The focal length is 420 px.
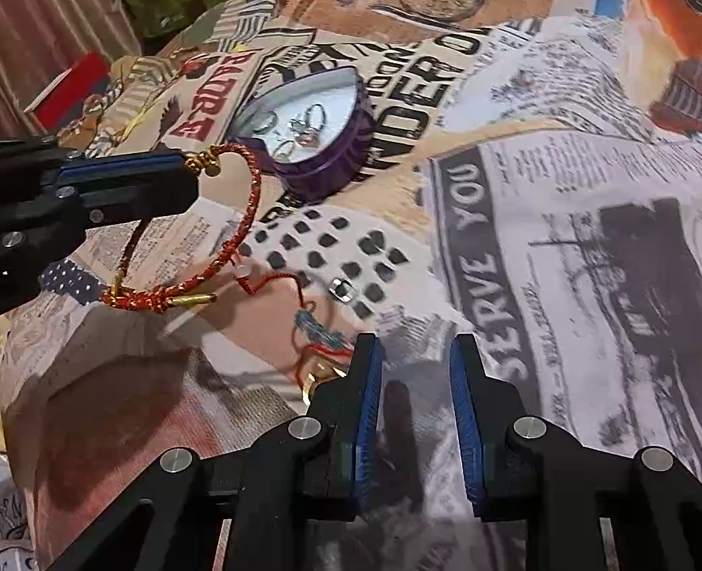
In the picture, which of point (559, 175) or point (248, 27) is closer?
point (559, 175)

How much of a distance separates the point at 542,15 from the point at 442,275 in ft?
1.62

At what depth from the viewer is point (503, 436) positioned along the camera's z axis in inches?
3.10

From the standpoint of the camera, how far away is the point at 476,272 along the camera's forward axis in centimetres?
17.7

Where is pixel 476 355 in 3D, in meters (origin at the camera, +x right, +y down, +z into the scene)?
(0.033, 0.019, 0.107)

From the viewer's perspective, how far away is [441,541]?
111 mm

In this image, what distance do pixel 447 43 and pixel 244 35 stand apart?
814mm

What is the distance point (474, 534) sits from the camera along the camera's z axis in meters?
0.11

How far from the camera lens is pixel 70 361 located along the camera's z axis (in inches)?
7.10

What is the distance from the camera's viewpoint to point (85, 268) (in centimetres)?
27.3

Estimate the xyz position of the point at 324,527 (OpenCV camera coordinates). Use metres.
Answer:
(-0.011, 0.076, 0.117)

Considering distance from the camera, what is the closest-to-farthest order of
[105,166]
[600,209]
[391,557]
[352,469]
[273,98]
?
[352,469]
[391,557]
[105,166]
[600,209]
[273,98]

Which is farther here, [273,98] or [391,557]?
[273,98]

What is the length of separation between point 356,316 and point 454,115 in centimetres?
17.6

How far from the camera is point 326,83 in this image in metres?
0.28

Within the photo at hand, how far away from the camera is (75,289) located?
0.865 ft

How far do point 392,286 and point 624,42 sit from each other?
0.36 metres
